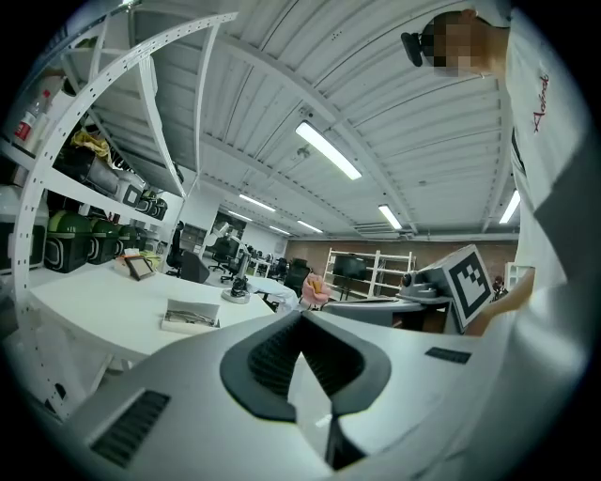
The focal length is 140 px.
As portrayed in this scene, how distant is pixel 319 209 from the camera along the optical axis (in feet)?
14.282

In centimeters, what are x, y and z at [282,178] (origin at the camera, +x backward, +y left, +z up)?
(-308.5, 40.3, 139.4)

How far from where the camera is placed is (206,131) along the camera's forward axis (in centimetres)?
202.7

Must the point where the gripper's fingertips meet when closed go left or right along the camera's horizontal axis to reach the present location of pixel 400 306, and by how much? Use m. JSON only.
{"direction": "right", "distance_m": 0.088}

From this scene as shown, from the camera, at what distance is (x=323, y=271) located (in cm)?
499.4

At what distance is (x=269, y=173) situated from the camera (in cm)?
291.8

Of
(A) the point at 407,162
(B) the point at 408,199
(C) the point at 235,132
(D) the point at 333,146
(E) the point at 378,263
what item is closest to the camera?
(D) the point at 333,146

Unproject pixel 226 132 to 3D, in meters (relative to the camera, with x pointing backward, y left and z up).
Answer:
(-2.074, 1.338, 1.945)

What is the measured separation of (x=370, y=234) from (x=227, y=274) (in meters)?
4.874

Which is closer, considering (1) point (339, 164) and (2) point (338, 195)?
(1) point (339, 164)

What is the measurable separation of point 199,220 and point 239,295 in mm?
4914

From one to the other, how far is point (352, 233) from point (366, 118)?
381.3cm

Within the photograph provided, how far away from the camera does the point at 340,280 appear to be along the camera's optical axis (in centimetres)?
460.1

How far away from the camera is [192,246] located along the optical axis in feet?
13.973

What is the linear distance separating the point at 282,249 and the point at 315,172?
3.683 meters

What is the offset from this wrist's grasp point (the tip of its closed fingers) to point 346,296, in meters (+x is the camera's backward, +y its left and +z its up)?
(-4.172, -1.522, -1.821)

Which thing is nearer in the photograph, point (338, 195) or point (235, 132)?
point (235, 132)

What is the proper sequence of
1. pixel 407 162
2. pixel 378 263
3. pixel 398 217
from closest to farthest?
1. pixel 407 162
2. pixel 398 217
3. pixel 378 263

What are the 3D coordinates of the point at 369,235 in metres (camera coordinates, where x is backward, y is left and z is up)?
(-4.399, -2.302, 0.112)

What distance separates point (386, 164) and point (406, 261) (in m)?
3.038

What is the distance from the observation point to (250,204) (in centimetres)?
468.9

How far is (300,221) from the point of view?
4756 millimetres

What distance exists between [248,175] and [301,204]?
1.768 m

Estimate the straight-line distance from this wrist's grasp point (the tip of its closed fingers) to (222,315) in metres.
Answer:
0.512

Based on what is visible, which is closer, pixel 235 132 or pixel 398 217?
pixel 235 132

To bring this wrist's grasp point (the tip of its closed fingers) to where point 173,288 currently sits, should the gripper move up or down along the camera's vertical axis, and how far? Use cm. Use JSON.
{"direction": "down", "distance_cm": 16.5}

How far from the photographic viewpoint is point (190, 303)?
1.132 feet
